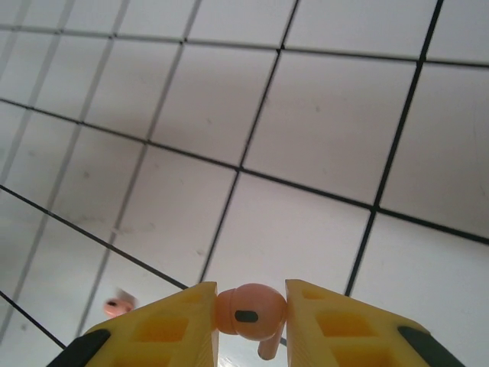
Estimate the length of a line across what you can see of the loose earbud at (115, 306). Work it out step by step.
Real span: about 1.9 cm
Edges: (104, 311), (127, 302)
Apparent span = sqrt((127 - 104)^2 + (311 - 302)^2) = 25 px
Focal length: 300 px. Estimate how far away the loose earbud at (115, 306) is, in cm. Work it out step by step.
Distance from the camera = focal length * real span / apparent span = 300 * 1.9 / 25 = 22.8 cm
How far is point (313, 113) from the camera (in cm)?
21.6
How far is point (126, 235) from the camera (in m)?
0.266
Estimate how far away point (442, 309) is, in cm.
16.5
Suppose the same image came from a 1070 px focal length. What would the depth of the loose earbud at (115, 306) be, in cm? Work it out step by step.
Distance from the camera = focal length * real span / apparent span = 1070 * 1.9 / 25 = 81.3 cm
